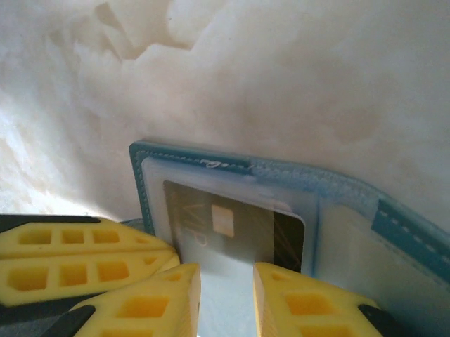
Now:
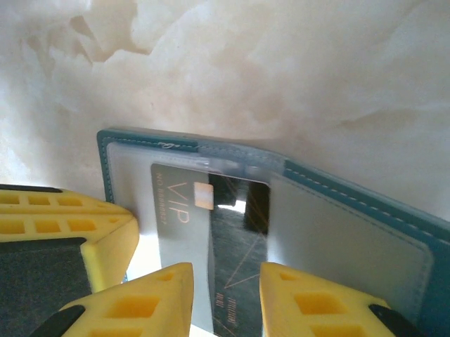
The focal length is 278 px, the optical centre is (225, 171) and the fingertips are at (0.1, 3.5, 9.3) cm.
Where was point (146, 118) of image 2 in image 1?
[187, 128]
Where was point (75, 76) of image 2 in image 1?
[103, 77]
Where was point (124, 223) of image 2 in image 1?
[162, 264]
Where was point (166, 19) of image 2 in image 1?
[213, 3]
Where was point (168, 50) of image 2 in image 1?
[216, 44]
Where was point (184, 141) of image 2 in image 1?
[233, 159]
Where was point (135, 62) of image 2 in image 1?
[173, 60]
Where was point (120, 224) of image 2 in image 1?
[158, 266]
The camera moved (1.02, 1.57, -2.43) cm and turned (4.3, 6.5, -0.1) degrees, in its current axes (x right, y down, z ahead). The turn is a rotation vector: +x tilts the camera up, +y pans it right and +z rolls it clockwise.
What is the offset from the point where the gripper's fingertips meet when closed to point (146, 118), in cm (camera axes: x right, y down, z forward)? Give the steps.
Same point in image 1: (187, 128)
Lens distortion: small
Without the rotation = (187, 128) rotated by (-4.3, -6.5, 0.1) degrees = (155, 148)
Disparity in y = 148 - 118 = 30 px
Pixels from centre = 148 - 171 = -23 px
Depth = (focal length * move down - pixels from centre * move ahead) / disparity = (278 * 1.57 - (-23) * (-2.43)) / 30 = (436.46 - 55.89) / 30 = 380.57 / 30 = 12.7 cm
Right of the camera = (x - centre x) * depth / focal length = (146 - 225) * 12.7 / 278 = -3.6 cm
Down from the camera = (y - centre y) * depth / focal length = (118 - 171) * 12.7 / 278 = -2.4 cm
Offset = (right, down, depth) - fingertips = (-3.6, -2.4, 12.7) - (0.1, 3.5, 9.3) = (-3.7, -5.9, 3.4) cm
Would closing now pinch that exact spot? no
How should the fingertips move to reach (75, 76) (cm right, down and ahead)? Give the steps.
Same point in image 1: (103, 77)
Lens distortion: small
Without the rotation = (103, 77) rotated by (-4.3, -6.5, 0.1) degrees = (67, 95)
Disparity in y = 95 - 76 = 19 px
Pixels from centre = 95 - 171 = -76 px
Depth = (focal length * move down - pixels from centre * move ahead) / disparity = (278 * 1.57 - (-76) * (-2.43)) / 19 = (436.46 - 184.68) / 19 = 251.78 / 19 = 13.3 cm
Right of the camera = (x - centre x) * depth / focal length = (75 - 225) * 13.3 / 278 = -7.2 cm
Down from the camera = (y - centre y) * depth / focal length = (76 - 171) * 13.3 / 278 = -4.5 cm
Offset = (right, down, depth) - fingertips = (-7.2, -4.5, 13.3) - (0.1, 3.5, 9.3) = (-7.3, -8.0, 4.0) cm
Would closing now pinch that exact spot? no
